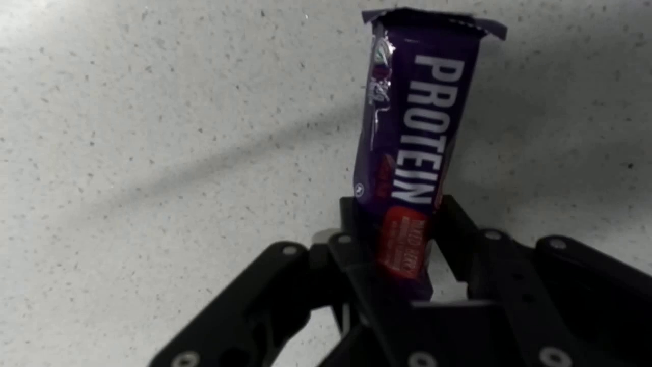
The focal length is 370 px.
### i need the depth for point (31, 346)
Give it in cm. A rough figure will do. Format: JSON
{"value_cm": 28}

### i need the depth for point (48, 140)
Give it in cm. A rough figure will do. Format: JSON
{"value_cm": 21}

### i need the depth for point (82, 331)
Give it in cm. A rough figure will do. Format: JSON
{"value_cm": 27}

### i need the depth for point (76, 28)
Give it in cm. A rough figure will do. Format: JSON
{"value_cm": 18}

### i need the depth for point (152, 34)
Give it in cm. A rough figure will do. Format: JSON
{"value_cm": 18}

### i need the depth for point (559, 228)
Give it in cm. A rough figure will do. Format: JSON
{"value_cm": 21}

